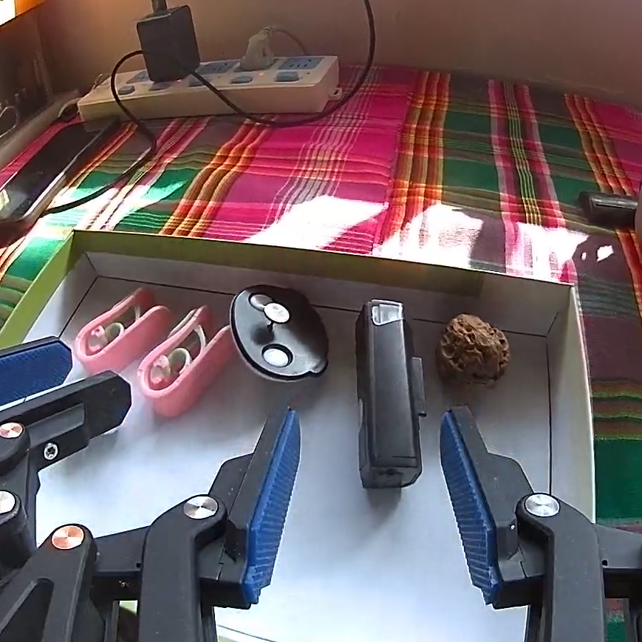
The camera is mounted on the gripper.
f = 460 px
- The shallow white cardboard tray — depth? Answer in a sentence.
- The distance from the camera to the shallow white cardboard tray comes out to 15.0 centimetres.
- The brown wrinkled nut less wide than 5 centimetres? (yes/no)
- Yes.
- Estimate depth: the round black disc. Answer in a sentence.
- Looking through the camera, the round black disc is about 17.5 centimetres away.
